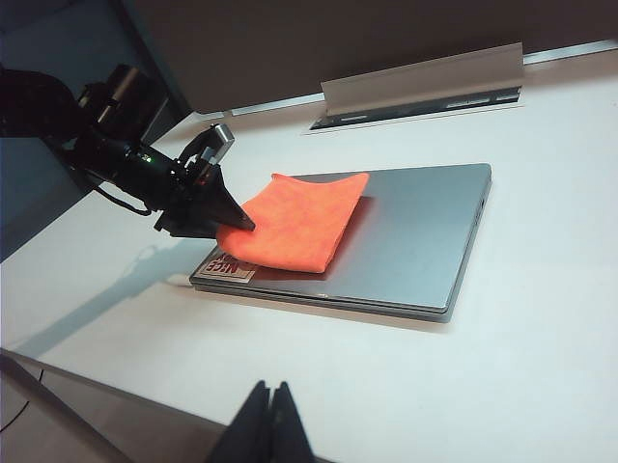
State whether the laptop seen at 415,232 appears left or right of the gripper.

Should be right.

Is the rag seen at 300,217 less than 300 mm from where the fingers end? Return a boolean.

false

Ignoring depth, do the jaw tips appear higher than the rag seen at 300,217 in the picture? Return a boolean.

False.

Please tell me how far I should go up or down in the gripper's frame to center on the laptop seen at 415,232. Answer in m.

The gripper should go 0.166 m down.

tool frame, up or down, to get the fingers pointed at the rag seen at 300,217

You'd move down.

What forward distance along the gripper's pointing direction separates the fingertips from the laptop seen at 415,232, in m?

Something like 0.338 m.

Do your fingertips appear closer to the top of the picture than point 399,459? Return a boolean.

True.

